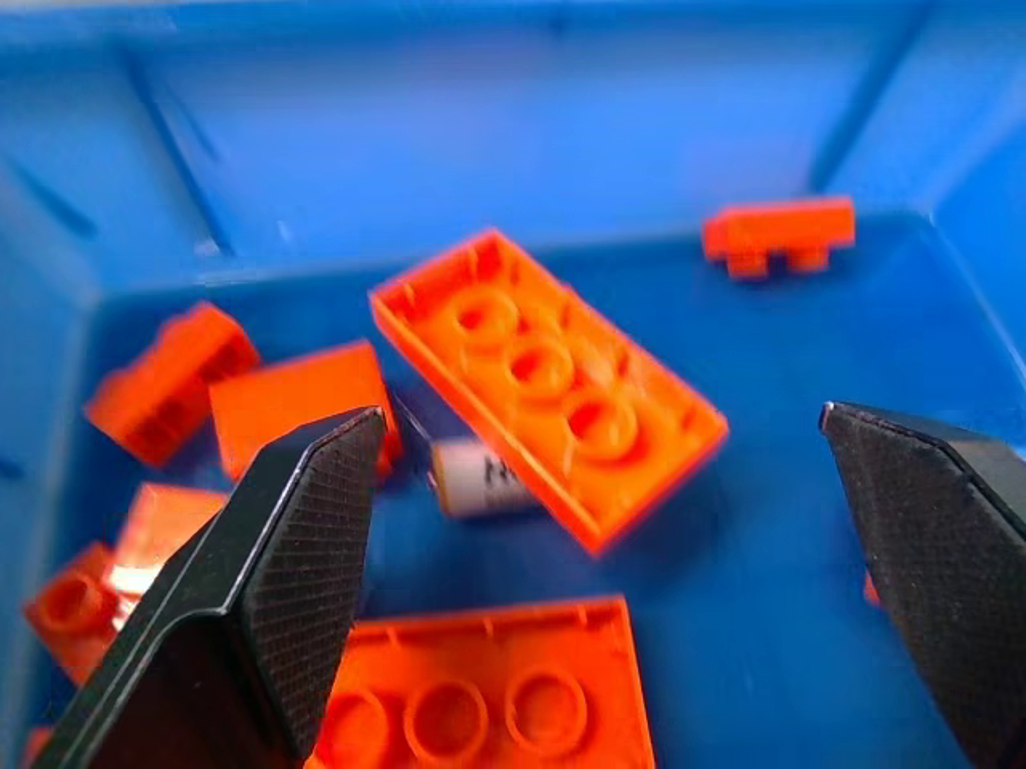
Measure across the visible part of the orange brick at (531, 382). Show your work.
Real size: about 3.3 cm
Opposite edges: (477, 434), (601, 318)
Apparent size = sqrt((601 - 477)^2 + (434 - 318)^2) = 170 px
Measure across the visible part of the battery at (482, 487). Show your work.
Real size: about 1.5 cm
Opposite edges: (476, 439), (486, 515)
Apparent size = sqrt((486 - 476)^2 + (515 - 439)^2) = 77 px
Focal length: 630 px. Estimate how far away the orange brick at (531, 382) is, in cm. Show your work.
Distance = focal length * real size / apparent size = 630 * 3.3 / 170 = 12.2 cm
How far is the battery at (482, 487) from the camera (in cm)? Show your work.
Distance = focal length * real size / apparent size = 630 * 1.5 / 77 = 12.3 cm
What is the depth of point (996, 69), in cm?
13.4
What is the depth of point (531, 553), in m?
0.120
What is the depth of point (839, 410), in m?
0.097
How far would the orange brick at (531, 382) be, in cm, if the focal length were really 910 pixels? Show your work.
Distance = focal length * real size / apparent size = 910 * 3.3 / 170 = 17.7 cm
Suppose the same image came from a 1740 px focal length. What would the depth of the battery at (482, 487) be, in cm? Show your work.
Distance = focal length * real size / apparent size = 1740 * 1.5 / 77 = 33.9 cm
